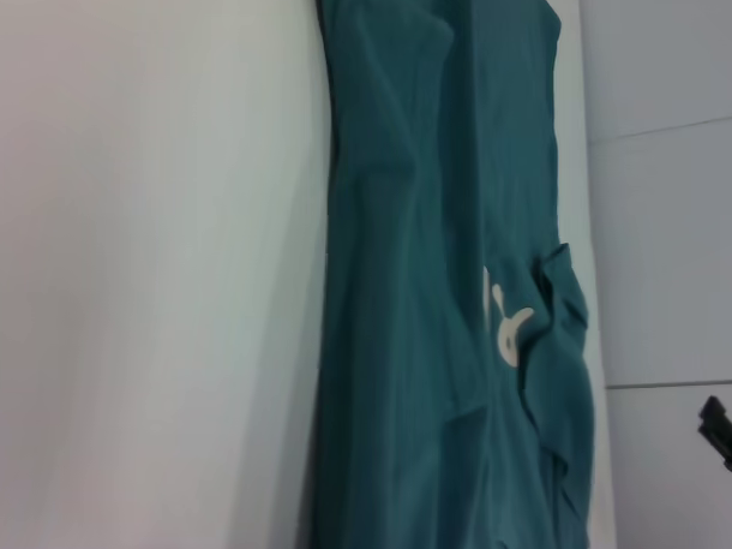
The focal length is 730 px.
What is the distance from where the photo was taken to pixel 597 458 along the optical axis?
2.724 feet

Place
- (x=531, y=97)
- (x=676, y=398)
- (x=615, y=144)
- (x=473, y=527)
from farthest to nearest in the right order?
(x=615, y=144) → (x=676, y=398) → (x=531, y=97) → (x=473, y=527)

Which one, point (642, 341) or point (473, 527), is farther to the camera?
point (642, 341)

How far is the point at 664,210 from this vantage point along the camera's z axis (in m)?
1.05

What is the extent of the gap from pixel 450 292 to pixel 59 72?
0.787ft

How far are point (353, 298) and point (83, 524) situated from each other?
129mm

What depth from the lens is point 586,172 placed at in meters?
1.07

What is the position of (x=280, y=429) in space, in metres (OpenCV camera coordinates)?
(-0.026, 0.047, 0.220)

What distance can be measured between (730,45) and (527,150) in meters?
0.65

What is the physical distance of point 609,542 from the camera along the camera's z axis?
0.87m

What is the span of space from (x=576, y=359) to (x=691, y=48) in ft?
2.52

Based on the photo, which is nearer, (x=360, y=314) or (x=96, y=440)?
(x=96, y=440)

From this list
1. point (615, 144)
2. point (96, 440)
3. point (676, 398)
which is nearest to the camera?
point (96, 440)

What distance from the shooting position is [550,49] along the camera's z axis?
2.637 feet

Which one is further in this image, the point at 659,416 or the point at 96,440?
the point at 659,416

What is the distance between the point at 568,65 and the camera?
3.286 feet

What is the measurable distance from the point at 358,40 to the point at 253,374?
0.14 meters

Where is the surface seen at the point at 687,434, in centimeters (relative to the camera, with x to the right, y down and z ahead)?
(40.6, 20.2, 93.9)

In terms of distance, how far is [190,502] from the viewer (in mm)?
178

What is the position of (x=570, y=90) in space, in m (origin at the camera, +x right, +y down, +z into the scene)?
(0.272, -0.245, 0.985)

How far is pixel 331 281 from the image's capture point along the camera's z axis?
0.26 meters

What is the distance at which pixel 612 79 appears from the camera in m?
1.16

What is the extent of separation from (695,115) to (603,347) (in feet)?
1.21
